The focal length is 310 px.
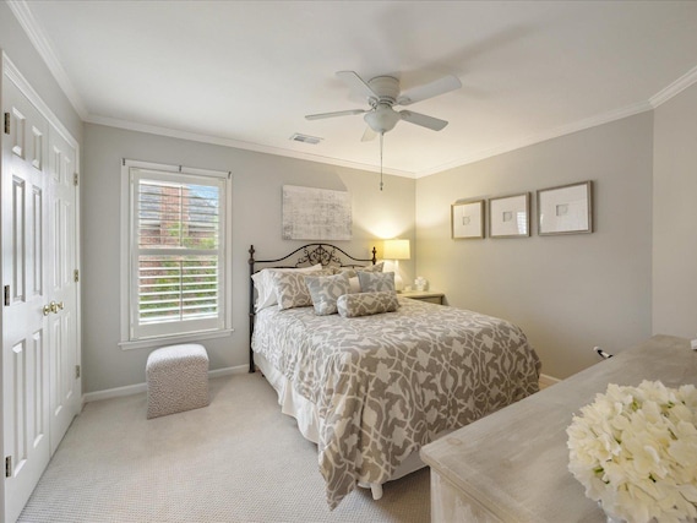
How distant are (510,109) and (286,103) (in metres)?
1.98

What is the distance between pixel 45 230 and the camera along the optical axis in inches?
77.1

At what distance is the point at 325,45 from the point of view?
1933 mm

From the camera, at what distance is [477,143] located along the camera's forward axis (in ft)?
12.0

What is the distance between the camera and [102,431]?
2373mm

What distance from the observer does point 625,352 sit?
167 cm

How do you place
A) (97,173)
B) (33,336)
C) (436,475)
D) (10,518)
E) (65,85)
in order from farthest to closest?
(97,173) → (65,85) → (33,336) → (10,518) → (436,475)

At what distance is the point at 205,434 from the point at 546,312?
3459mm

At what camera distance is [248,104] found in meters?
2.69

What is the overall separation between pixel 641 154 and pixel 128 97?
14.3ft

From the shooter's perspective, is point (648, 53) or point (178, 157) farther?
point (178, 157)

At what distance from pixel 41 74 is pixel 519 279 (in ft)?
14.6

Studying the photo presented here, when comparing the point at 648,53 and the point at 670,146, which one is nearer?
the point at 648,53

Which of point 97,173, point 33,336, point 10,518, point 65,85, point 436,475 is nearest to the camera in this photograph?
point 436,475

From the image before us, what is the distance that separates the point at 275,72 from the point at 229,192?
5.28 ft

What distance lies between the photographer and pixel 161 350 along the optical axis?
2870 mm

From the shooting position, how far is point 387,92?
7.50 ft

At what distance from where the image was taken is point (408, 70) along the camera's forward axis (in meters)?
2.18

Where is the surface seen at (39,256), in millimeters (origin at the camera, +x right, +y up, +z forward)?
(-1887, 30, 1860)

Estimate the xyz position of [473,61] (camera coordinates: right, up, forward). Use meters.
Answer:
(0.84, 1.34, 2.10)

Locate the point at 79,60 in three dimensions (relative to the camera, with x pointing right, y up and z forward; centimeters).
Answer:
(-182, 136, 206)

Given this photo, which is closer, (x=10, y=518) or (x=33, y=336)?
(x=10, y=518)

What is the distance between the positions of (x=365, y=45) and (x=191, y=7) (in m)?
0.99
